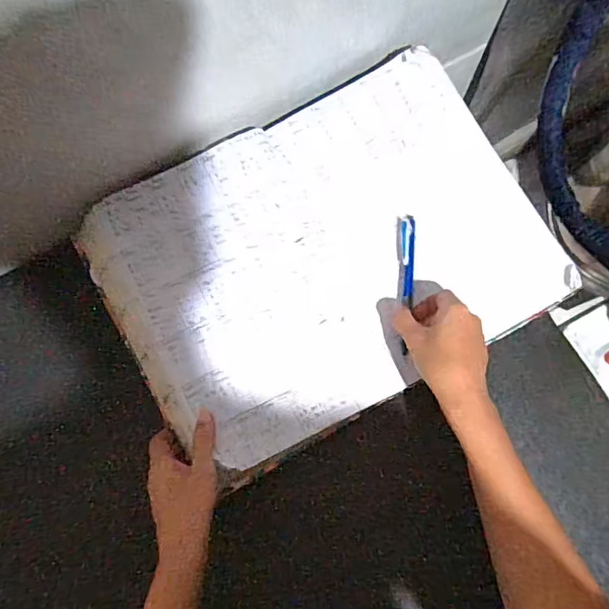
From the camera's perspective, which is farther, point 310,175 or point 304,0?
point 310,175

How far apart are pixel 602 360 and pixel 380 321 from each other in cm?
26.4

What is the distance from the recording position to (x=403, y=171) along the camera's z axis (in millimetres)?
520

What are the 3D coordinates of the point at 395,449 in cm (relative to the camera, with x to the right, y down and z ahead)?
(9.9, 15.7, 53.3)

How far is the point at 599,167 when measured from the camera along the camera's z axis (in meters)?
1.120

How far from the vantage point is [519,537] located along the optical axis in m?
0.367

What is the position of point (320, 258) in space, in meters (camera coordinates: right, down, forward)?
(0.016, -0.046, 0.496)

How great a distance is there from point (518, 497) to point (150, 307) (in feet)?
1.187

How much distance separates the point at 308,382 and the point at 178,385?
125 millimetres

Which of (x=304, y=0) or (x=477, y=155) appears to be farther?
(x=477, y=155)

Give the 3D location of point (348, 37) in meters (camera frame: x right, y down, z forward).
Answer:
(0.043, -0.265, 0.487)

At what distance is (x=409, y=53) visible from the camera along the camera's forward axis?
514 millimetres

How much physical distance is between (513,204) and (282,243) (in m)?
0.236

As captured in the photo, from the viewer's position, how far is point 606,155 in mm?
1096

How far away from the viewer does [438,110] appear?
1.708 ft

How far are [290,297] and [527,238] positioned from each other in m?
0.243

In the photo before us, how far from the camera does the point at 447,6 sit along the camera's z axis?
536mm

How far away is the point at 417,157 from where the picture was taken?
0.521 meters

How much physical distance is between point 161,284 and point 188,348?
0.228 ft

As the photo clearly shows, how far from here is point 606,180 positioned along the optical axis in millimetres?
1114

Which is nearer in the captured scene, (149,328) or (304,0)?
(304,0)
